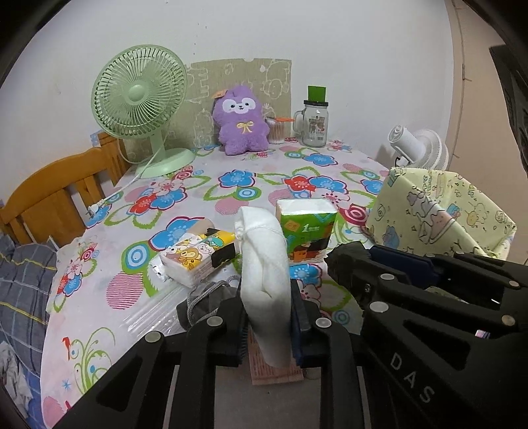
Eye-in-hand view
**Question:** Compute the depth of the flowered table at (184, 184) in camera coordinates. Round it. Tell me briefly.
**Answer:** About 0.39 meters.

**Question:** Quick check: width of the white cloth? Round it. Tell me briefly.
**Answer:** Probably around 0.02 meters.

**Question:** Identify whichever of the cartoon-print tissue pack and the white cloth lies farther from the camera. Tell me briefly.
**Answer:** The cartoon-print tissue pack is more distant.

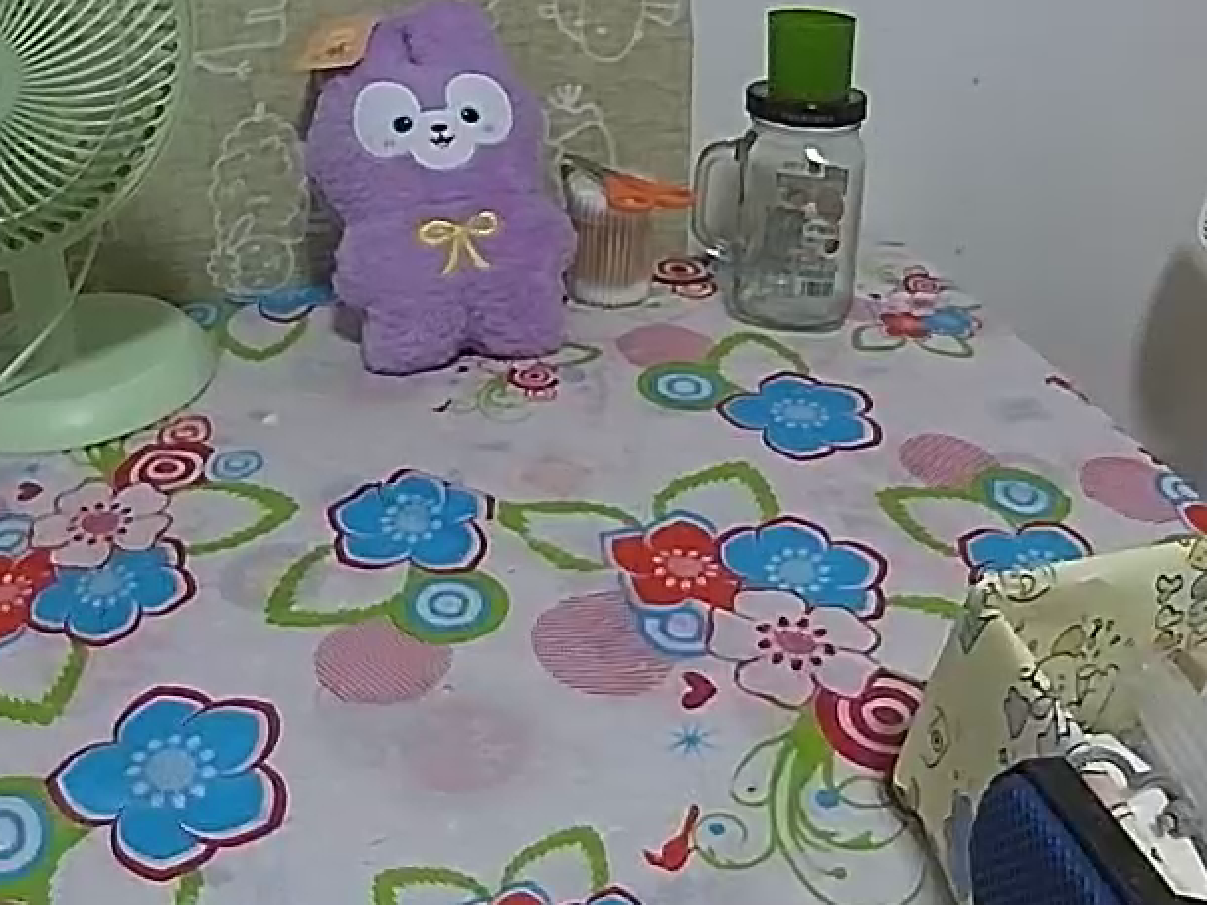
**Question:** Compute the depth of the purple plush toy in camera coordinates. Round it. Tell me briefly.
**Answer:** About 0.68 meters.

**Question:** Quick check: width of the purple plush toy? Round it. Tell me briefly.
**Answer:** Probably around 0.14 meters.

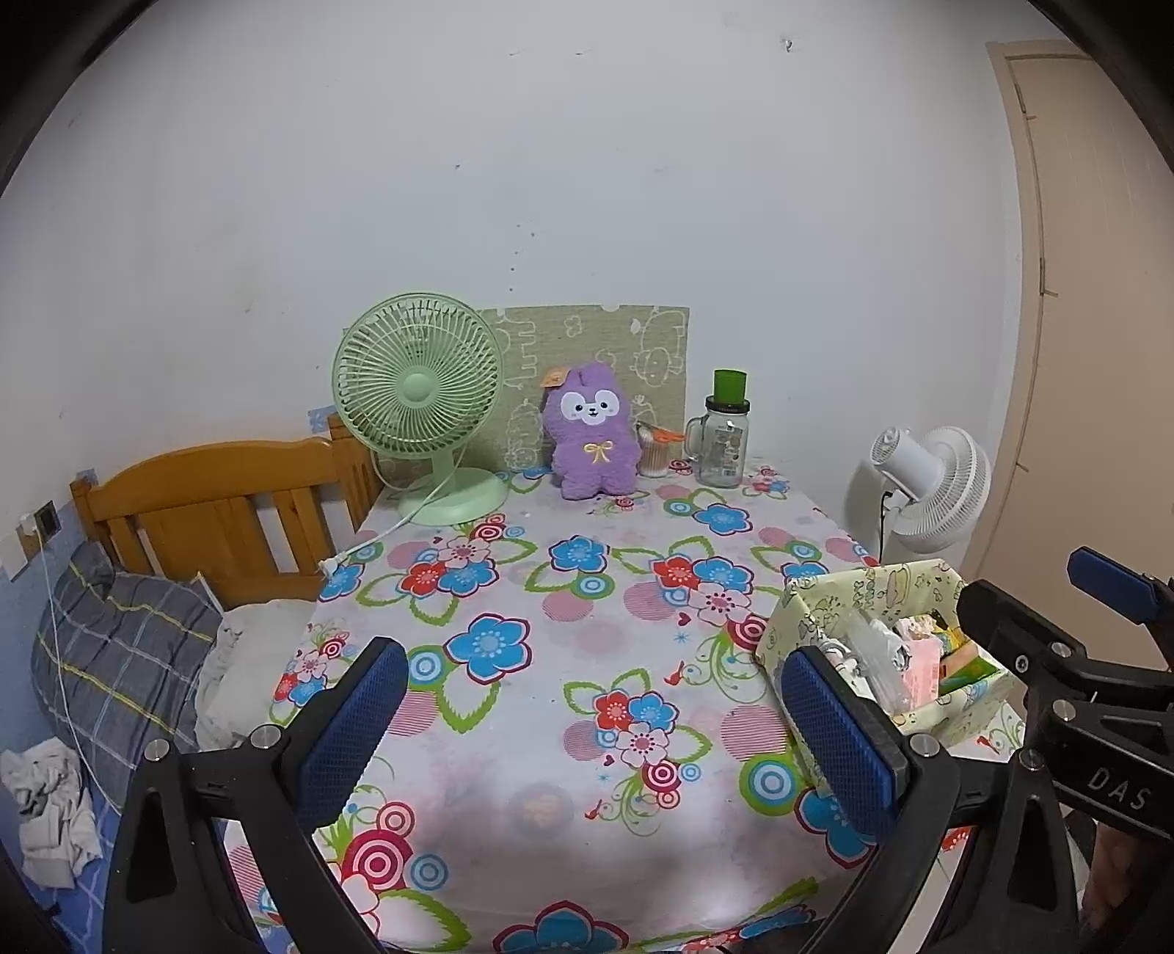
**Question:** Compute the depth of the patterned board in camera coordinates. Round it. Tell me briefly.
**Answer:** About 0.75 meters.

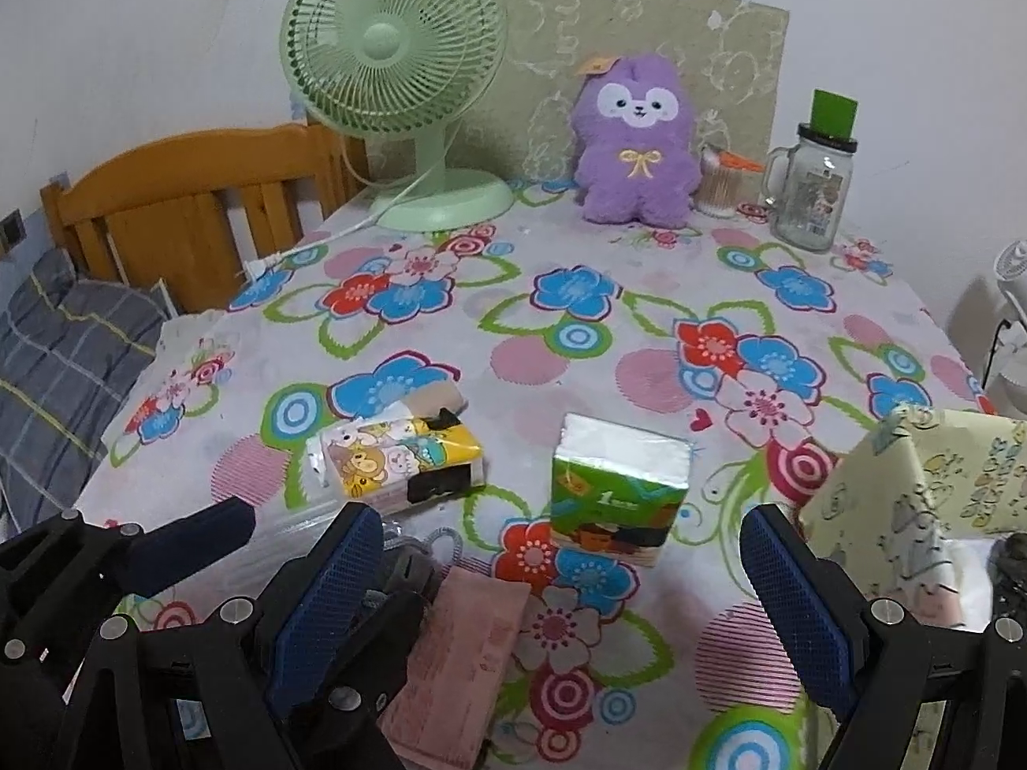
**Question:** Compute the depth of the green tissue pack in camera coordinates. Round it. Tell me briefly.
**Answer:** About 0.18 meters.

